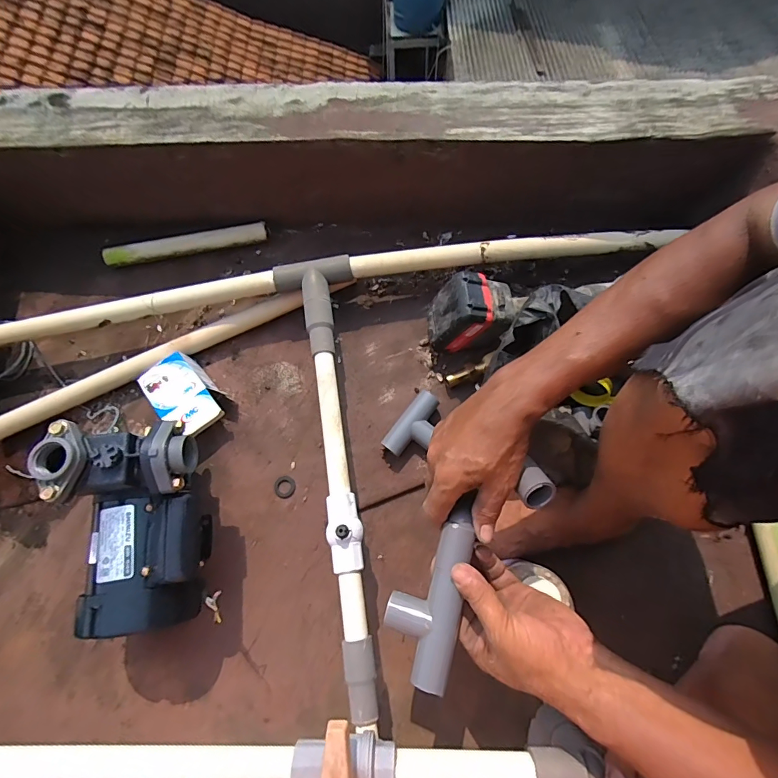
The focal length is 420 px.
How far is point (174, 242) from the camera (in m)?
0.718
